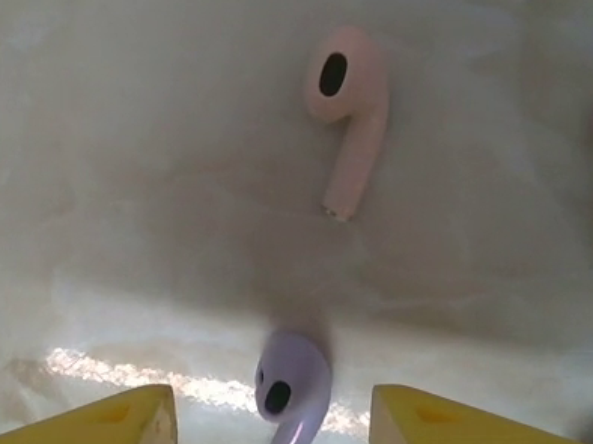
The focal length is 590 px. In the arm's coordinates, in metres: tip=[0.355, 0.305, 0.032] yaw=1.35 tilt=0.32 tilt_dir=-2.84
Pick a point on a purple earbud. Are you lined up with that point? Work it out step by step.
Purple earbud: pixel (292, 399)
Spot straight below the gripper: (280, 389)
Gap right in the image: about 0.002 m
Gap up in the image: about -0.002 m
Image right, in the arm's axes = (cos(yaw), sin(yaw)) = (cos(1.35), sin(1.35)) = (0.219, 0.976)
Image up, in the arm's axes = (-sin(yaw), cos(yaw)) = (-0.976, 0.219)
Move = gap right * image right + gap up * image up = 0.002 * (0.219, 0.976) + (-0.002) * (-0.976, 0.219) = (0.002, 0.002) m
New position = tip + move = (0.355, 0.305) + (0.002, 0.002) = (0.357, 0.307) m
Length of the move = sqrt(0.002^2 + 0.002^2) = 0.003 m
Lined up (within 0.02 m)? 0.003 < 0.02, so yes
